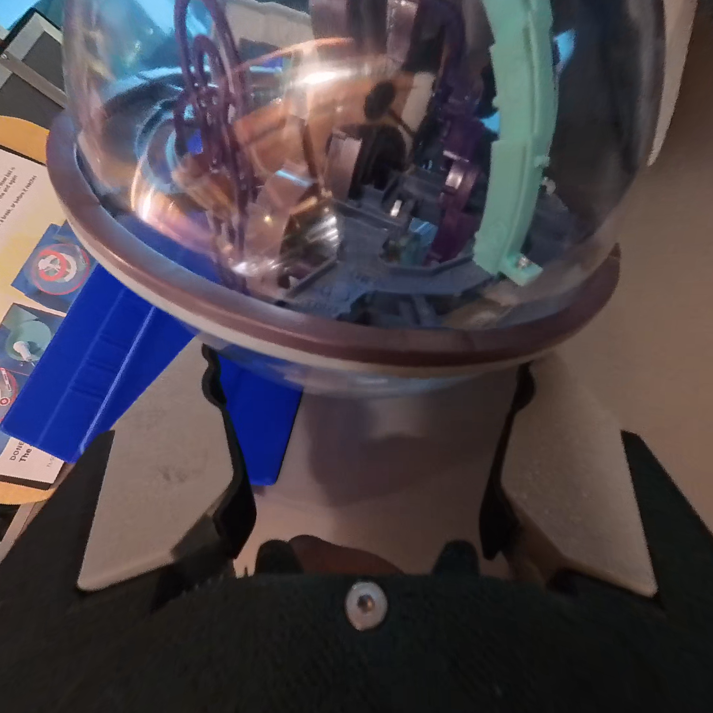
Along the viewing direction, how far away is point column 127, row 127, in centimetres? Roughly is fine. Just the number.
8

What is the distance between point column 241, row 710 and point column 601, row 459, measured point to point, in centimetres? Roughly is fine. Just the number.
8

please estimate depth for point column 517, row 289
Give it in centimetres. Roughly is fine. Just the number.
7

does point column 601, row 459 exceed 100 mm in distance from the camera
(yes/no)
no

